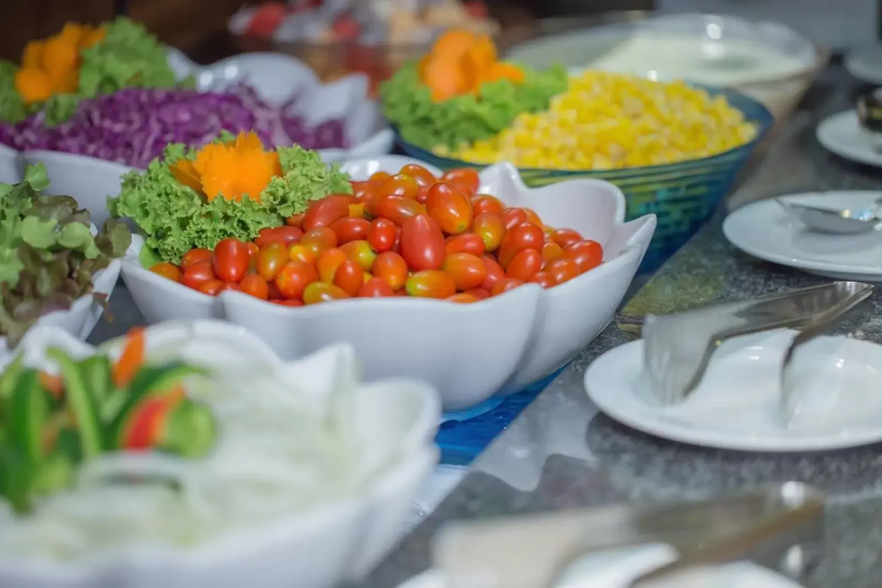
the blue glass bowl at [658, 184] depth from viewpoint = 128.4 centimeters.
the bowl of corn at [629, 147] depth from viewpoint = 133.5 centimeters.
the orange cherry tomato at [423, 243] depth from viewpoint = 105.4 centimeters.
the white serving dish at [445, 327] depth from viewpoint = 100.0 centimeters.
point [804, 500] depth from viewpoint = 86.1 centimeters.
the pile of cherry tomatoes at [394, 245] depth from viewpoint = 107.6 centimeters.
